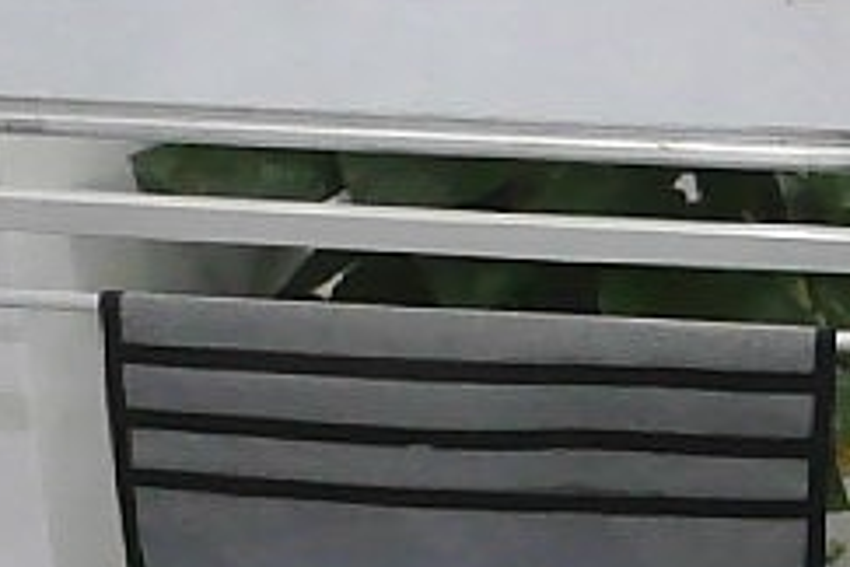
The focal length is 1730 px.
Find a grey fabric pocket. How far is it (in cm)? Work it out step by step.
Location: (442, 540)
Endpoints: (126, 525), (821, 562)
Apparent size = sqrt((821 - 126)^2 + (562 - 525)^2) = 696 px
Physical size: about 40.8 cm
Depth = focal length * physical size / apparent size = 1730 * 40.8 / 696 = 101.4 cm
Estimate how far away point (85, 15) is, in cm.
90.8
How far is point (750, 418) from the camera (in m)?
0.954
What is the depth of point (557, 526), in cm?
99.0
